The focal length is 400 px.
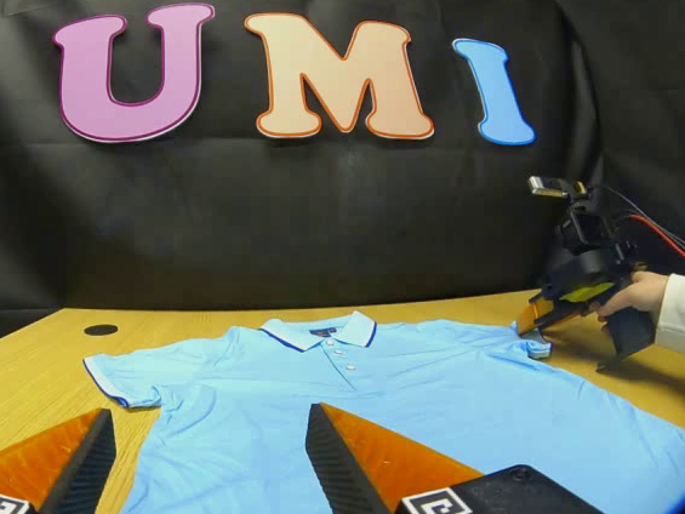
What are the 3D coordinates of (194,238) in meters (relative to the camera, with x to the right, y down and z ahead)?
(-0.245, -0.036, 0.611)

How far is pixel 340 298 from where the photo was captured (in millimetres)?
698

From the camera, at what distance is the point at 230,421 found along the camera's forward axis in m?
0.27

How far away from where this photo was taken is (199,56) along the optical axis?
0.57 meters

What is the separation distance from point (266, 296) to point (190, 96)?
41.7 cm

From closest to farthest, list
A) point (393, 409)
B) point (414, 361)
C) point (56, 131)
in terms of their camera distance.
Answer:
point (393, 409) → point (414, 361) → point (56, 131)

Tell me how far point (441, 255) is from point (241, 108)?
0.47 meters

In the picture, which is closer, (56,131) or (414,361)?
(414,361)

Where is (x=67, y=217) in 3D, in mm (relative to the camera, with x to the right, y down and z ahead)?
(-462, -79, 536)

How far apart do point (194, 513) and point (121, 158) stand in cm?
60.8

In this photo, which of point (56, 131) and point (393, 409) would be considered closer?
point (393, 409)

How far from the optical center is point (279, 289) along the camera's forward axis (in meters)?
0.67

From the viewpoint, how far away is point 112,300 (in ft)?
1.95

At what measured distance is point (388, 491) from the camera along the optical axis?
0.287 feet

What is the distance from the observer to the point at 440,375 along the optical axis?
36.5cm

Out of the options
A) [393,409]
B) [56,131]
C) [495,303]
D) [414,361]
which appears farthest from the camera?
[495,303]

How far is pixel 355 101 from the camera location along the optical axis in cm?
65.9

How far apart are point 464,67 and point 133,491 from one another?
0.92m

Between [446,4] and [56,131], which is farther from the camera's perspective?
[446,4]

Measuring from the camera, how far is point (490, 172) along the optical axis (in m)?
0.75

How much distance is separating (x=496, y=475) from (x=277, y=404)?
0.25 meters

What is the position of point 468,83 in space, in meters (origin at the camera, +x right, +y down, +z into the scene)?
(0.299, -0.400, 0.725)

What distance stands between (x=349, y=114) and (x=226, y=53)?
0.835ft
